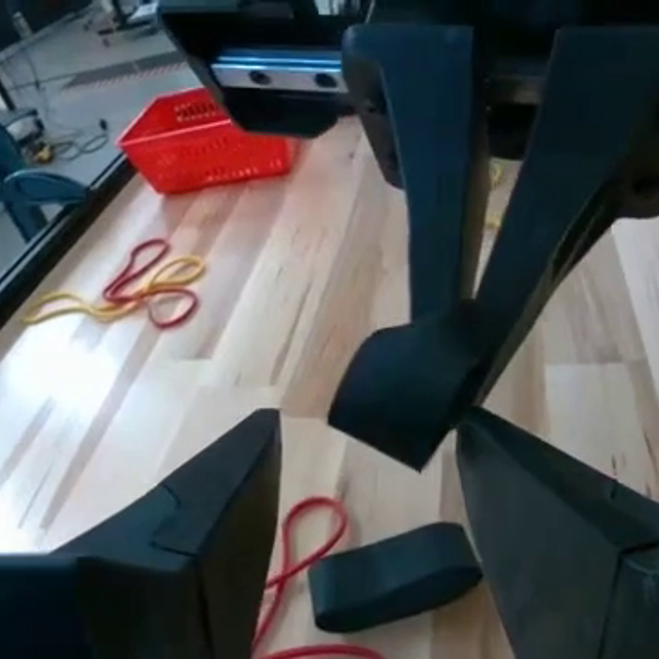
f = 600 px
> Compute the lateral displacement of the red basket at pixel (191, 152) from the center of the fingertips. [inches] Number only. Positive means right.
-4.7
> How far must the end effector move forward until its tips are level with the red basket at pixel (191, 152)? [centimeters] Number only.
41.3
